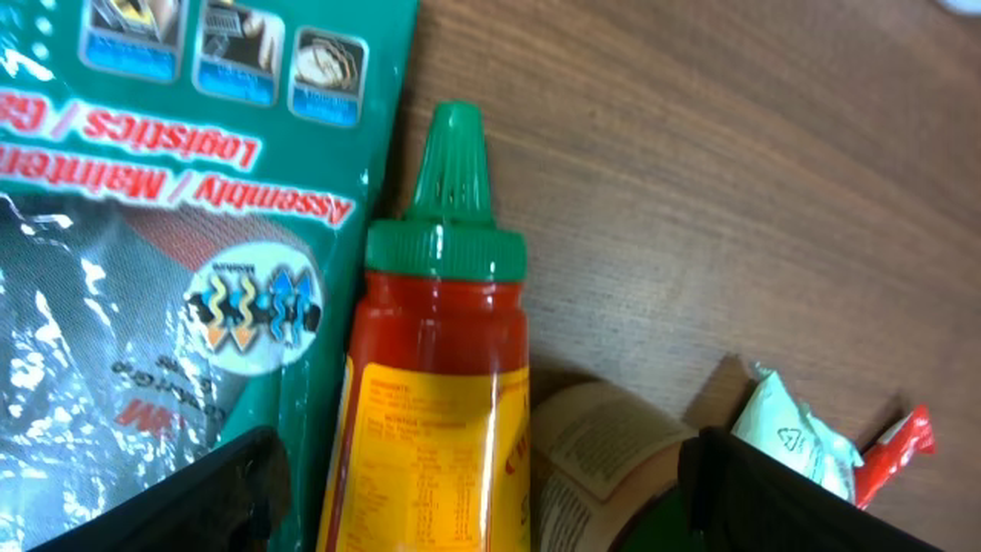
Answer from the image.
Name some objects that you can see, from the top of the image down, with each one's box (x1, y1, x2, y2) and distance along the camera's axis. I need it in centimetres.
green plastic glove package: [0, 0, 417, 550]; 10.3 cm
red sauce bottle: [317, 103, 530, 552]; 10.9 cm
white object: [733, 371, 863, 503]; 19.5 cm
beige cylindrical container: [532, 382, 694, 552]; 13.4 cm
red candy wrapper: [854, 405, 935, 509]; 25.9 cm

